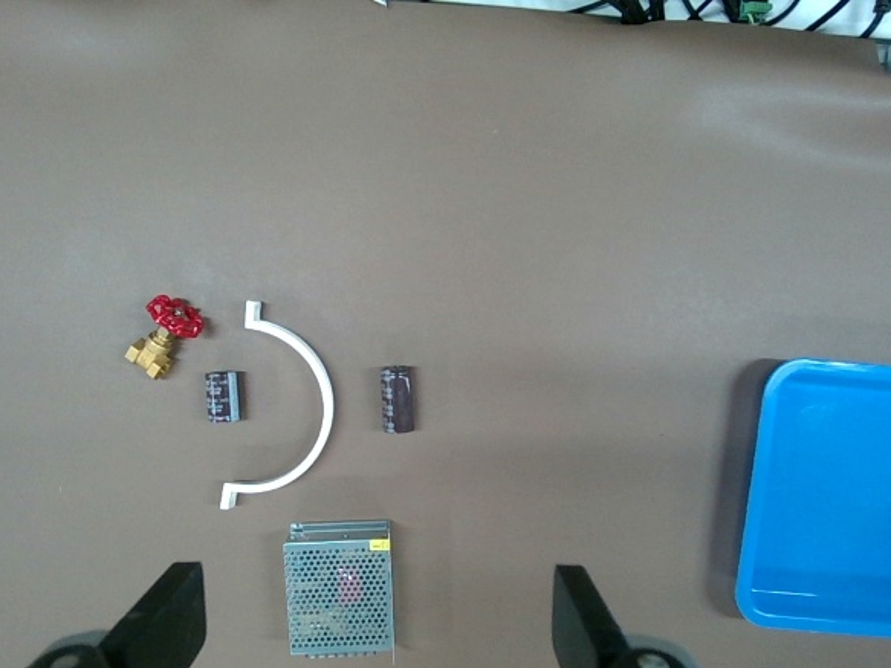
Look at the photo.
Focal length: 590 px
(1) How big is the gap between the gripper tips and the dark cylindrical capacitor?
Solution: approx 38.5 cm
